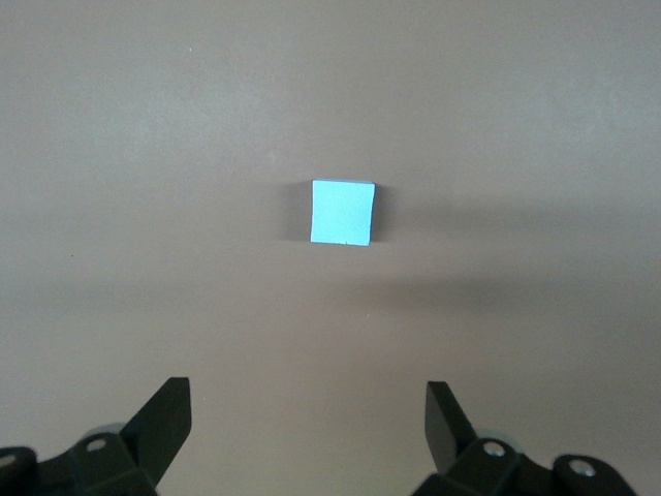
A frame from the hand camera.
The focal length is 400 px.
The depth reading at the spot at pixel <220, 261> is 18.3 inches.
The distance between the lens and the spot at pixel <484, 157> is 17.0 inches.
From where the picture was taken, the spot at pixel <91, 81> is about 16.7 inches away.
